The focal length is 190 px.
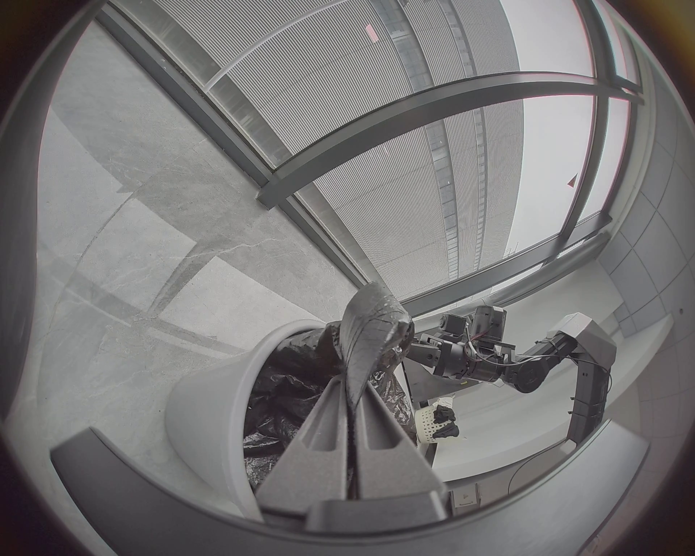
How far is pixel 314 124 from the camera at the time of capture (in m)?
0.530

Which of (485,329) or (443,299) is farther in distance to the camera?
(443,299)

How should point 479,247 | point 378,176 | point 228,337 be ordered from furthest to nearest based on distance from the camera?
point 479,247 > point 378,176 > point 228,337

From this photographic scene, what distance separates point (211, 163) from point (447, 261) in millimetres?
1415

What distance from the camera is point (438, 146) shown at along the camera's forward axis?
2.000ft

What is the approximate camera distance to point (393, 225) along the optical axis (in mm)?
947

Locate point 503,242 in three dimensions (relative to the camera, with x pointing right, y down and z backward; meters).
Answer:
(1.146, -0.273, -1.143)

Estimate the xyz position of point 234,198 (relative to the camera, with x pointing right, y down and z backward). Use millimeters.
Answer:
(-339, -236, -473)

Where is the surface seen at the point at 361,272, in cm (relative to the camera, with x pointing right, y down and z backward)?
(8.3, -4.1, -123.9)

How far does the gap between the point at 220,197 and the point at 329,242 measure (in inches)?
22.41

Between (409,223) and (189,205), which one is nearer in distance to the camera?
(189,205)

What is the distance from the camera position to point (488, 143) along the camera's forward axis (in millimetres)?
584

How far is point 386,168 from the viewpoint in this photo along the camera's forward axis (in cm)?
68.5

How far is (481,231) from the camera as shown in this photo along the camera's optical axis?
3.398ft

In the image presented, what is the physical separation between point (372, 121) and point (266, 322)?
65.4 centimetres

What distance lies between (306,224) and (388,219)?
404mm

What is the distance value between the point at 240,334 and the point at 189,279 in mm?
150

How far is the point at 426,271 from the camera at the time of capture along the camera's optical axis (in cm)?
132.9

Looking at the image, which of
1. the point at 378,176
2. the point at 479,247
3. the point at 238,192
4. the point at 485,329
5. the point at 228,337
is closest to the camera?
the point at 485,329

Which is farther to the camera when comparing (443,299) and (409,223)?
(443,299)

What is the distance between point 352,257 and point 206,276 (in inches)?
33.66

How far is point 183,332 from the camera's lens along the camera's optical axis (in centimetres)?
24.1

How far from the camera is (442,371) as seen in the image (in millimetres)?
227
